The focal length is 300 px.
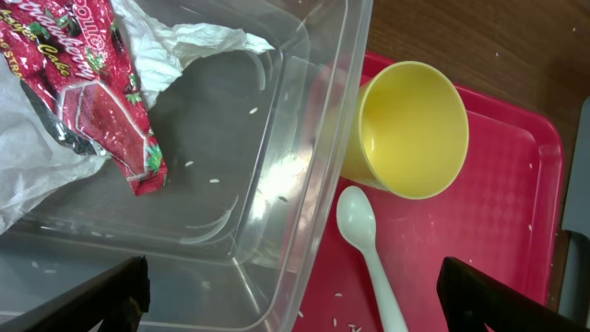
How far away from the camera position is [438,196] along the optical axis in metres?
0.28

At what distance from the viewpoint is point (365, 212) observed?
0.815 ft

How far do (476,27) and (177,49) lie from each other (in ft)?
0.95

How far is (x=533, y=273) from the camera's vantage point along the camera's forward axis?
0.32 meters

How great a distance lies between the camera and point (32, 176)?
160 millimetres

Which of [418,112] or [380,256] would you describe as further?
[380,256]

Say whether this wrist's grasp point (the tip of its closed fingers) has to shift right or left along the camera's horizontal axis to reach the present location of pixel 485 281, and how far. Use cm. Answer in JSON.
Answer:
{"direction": "right", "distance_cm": 4.9}

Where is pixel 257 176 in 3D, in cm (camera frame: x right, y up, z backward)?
(-2.8, -0.7, -22.1)

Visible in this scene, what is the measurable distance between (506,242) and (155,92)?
1.163ft

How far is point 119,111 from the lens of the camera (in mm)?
171

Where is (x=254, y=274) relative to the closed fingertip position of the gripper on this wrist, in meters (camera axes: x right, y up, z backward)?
(-0.029, -0.045, -0.125)

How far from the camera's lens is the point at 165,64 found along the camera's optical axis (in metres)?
0.17

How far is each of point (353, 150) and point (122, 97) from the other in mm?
135

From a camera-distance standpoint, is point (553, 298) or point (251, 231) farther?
point (553, 298)

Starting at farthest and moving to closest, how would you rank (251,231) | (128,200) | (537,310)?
(251,231)
(128,200)
(537,310)

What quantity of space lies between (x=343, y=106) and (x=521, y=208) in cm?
30.0

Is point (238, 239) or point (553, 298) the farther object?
point (553, 298)

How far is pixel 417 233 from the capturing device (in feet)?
0.89

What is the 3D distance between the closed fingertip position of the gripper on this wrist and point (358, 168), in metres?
0.10

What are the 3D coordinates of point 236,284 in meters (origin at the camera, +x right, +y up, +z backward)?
(-0.043, -0.086, -0.219)

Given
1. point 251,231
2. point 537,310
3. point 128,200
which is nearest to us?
point 537,310

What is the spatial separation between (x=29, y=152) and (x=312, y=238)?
0.530ft

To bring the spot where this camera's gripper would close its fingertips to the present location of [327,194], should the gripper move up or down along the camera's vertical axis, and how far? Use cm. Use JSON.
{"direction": "up", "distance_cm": 2.3}

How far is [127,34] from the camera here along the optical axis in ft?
0.54

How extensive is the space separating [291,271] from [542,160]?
13.52 inches

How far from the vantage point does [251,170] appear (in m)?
0.22

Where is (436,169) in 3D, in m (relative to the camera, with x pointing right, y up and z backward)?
(0.093, -0.001, -0.195)
